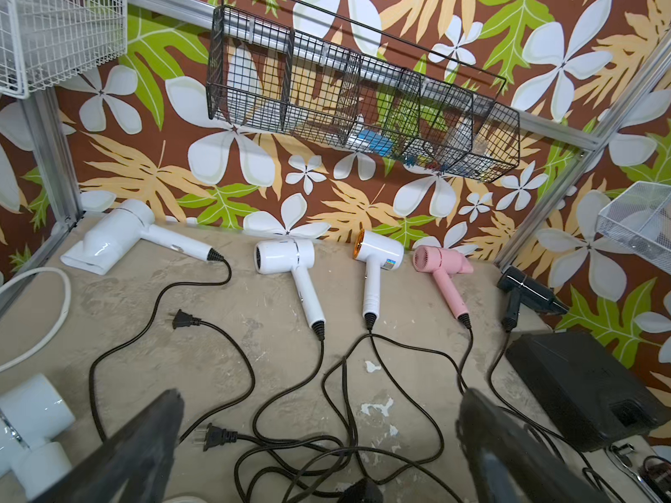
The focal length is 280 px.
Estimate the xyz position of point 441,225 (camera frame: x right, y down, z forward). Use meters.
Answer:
(0.314, -0.072, 0.851)

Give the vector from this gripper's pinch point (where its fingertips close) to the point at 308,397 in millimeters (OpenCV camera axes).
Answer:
(-38, 162, 340)

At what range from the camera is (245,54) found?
49.5 cm

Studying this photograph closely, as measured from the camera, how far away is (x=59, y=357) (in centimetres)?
37.0

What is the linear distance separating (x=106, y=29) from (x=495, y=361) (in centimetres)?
84.9

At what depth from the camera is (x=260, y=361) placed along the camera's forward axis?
0.454 m

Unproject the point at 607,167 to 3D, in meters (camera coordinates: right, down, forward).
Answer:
(0.685, -0.199, 0.739)

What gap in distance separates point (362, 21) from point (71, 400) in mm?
695

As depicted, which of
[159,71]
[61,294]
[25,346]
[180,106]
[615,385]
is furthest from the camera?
[615,385]

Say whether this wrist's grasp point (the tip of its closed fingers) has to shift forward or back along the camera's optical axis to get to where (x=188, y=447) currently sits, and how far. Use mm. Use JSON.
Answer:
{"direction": "forward", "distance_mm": 250}

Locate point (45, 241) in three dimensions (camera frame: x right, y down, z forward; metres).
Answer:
(-0.584, -0.019, 0.541)

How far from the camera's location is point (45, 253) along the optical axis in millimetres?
520

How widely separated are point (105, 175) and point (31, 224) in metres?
0.150

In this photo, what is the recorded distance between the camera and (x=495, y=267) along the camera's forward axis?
91.9cm

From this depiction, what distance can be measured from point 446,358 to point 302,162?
49.8 cm

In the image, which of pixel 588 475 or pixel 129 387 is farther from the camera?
pixel 588 475

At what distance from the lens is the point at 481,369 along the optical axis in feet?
1.921

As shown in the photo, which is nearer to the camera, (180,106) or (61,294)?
(61,294)

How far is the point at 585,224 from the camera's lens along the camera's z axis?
772 millimetres

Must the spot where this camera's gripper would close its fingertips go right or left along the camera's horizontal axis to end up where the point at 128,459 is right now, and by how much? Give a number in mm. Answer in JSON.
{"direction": "left", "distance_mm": 47}

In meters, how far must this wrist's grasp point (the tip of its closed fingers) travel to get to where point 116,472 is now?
0.057

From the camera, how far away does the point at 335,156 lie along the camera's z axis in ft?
2.137

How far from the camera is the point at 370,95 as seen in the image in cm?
57.9

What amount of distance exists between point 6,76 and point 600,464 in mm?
925

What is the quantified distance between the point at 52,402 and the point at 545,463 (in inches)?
16.73

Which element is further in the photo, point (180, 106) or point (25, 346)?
point (180, 106)

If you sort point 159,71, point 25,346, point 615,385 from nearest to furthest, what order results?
point 25,346 → point 159,71 → point 615,385
